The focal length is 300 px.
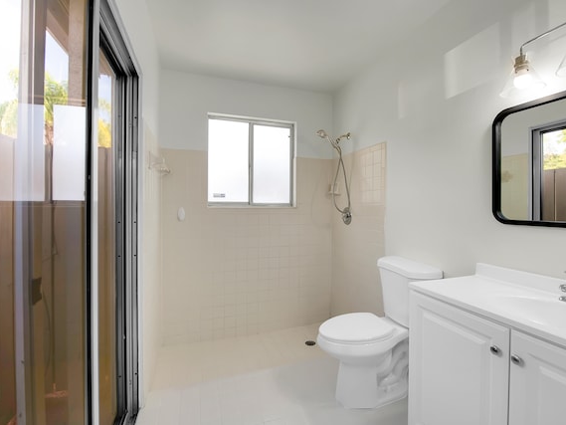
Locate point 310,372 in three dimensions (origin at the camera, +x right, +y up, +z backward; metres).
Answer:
(0.21, -1.19, -2.24)

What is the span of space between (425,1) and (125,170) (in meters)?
1.95

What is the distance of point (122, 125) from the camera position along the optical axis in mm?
1683

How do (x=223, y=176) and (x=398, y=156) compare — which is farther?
(x=223, y=176)

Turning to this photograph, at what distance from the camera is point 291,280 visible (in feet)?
9.95

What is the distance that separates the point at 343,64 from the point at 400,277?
1.76m

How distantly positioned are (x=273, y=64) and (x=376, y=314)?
7.17ft

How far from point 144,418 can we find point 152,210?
4.16ft

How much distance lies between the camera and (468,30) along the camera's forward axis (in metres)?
1.60

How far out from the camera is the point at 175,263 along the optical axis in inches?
106

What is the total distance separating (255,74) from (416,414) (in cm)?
268

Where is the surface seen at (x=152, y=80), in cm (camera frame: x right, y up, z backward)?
(-92, 94, -220)

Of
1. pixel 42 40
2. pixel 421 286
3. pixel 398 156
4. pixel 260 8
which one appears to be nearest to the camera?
pixel 42 40

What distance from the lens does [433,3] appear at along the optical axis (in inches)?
68.0

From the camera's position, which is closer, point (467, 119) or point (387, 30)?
point (467, 119)

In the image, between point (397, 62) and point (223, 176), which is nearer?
point (397, 62)

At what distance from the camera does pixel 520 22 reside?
1342 millimetres

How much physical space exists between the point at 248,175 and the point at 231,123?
0.51 meters

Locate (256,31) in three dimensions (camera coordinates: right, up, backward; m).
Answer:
(-0.18, 1.23, -2.06)

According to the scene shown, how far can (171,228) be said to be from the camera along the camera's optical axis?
2.68 meters

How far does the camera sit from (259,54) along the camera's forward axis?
2354mm

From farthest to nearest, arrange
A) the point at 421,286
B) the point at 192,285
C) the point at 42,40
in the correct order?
the point at 192,285 → the point at 421,286 → the point at 42,40

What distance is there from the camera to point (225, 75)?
2733 millimetres
